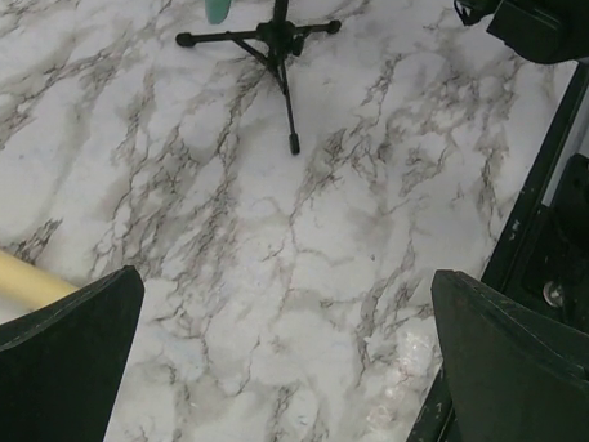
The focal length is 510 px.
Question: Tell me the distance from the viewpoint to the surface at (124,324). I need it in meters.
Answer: ~0.137 meters.

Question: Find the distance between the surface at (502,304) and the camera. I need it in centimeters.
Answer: ~11.1 centimeters.

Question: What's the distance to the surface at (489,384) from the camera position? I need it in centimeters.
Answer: ~10.4 centimeters.

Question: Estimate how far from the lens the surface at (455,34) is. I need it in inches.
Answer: ~25.8 inches.

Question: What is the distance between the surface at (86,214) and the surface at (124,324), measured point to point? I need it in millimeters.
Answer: ~382 millimeters.

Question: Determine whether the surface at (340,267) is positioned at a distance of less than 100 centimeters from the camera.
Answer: Yes.

